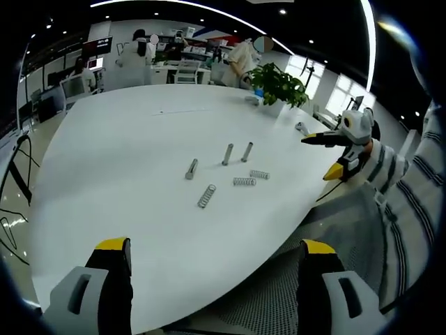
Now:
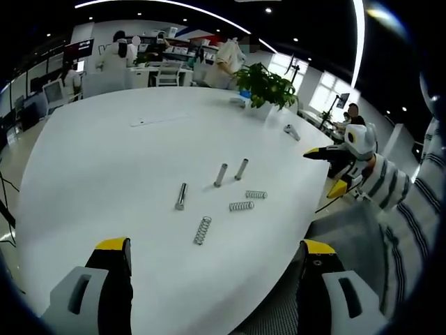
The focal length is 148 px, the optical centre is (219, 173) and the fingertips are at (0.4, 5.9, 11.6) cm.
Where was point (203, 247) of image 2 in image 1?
[206, 211]
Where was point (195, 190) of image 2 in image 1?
[204, 167]
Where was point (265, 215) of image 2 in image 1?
[266, 192]
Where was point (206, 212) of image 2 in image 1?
[212, 182]
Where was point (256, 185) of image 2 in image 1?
[260, 167]
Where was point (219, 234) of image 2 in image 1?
[222, 203]
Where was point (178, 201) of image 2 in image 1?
[188, 171]
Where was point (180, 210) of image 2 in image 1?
[188, 179]
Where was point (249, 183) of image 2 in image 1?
[254, 165]
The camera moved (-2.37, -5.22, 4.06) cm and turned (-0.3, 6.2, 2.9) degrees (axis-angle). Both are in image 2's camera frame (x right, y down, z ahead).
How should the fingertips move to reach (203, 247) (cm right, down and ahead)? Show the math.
Match in image 1: (206, 211)
Lens distortion: too large to triangulate
Estimated depth ≈ 21.9 cm
Right of the camera ≈ -2.6 cm
Down from the camera ≈ 12.0 cm
From the fingertips = (right, down, depth) − fingertips = (-2.6, 12.0, 21.9) − (0.4, 5.9, 11.6) = (-3.0, 6.1, 10.3) cm
Is that point where the fingertips would close? no
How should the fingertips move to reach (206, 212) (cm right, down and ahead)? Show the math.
Match in image 1: (212, 182)
Lens distortion: small
Without the rotation = (212, 182) rotated by (0.3, -6.2, -2.9) degrees = (196, 182)
Parallax in y = 182 − 212 = -30 px
Pixels from centre = 182 − 173 = 9 px
Depth = (focal length × move down − pixels from centre × move ahead) / parallax = (148 × (-5.22) − 9 × 4.06) / (-30) = (-772.56 − 36.54) / (-30) = -809.1 / (-30) = 27.0 cm
Right of the camera ≈ -2.4 cm
Down from the camera ≈ 7.3 cm
From the fingertips = (right, down, depth) − fingertips = (-2.4, 7.3, 27.0) − (0.4, 5.9, 11.6) = (-2.8, 1.4, 15.4) cm
Is that point where the fingertips would close? no
